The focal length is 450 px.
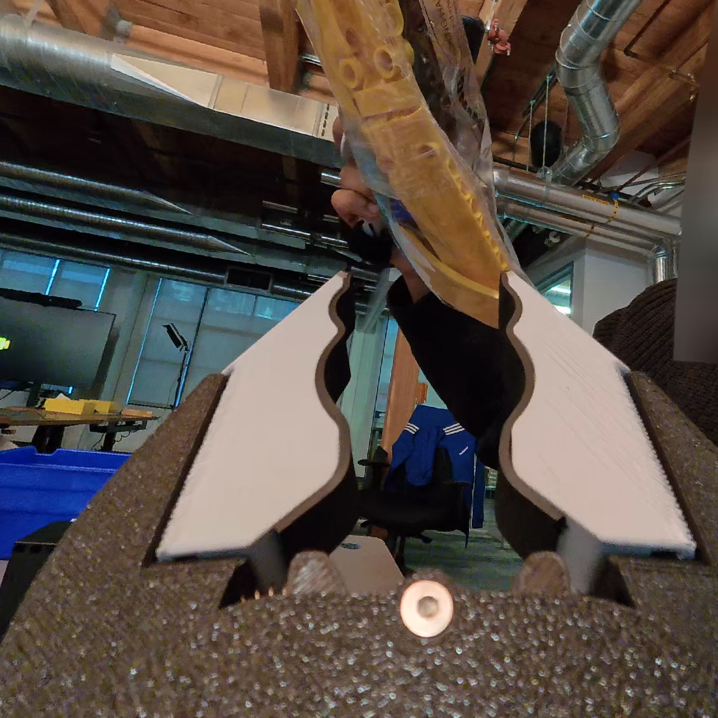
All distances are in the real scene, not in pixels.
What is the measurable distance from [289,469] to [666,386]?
345 mm

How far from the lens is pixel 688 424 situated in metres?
0.074

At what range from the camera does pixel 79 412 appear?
4244mm

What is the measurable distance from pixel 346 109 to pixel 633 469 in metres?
0.118

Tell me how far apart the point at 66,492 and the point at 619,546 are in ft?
2.181

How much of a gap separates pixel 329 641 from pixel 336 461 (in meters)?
0.028

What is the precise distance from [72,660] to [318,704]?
1.18 inches

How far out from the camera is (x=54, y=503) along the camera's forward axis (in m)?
0.602

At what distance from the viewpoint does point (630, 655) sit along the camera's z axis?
4.7 centimetres

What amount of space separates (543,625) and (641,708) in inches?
0.43

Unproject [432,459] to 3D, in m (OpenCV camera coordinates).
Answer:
(0.467, 0.575, 2.661)

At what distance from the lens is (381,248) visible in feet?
1.103

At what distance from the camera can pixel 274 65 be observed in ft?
9.501

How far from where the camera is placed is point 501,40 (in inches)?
81.13

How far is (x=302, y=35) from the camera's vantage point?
10.222 ft

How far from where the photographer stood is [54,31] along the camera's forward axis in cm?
264.0

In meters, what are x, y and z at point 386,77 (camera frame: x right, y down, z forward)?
(0.009, -0.078, 0.118)

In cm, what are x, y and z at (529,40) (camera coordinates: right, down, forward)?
(112.1, -207.7, 261.3)
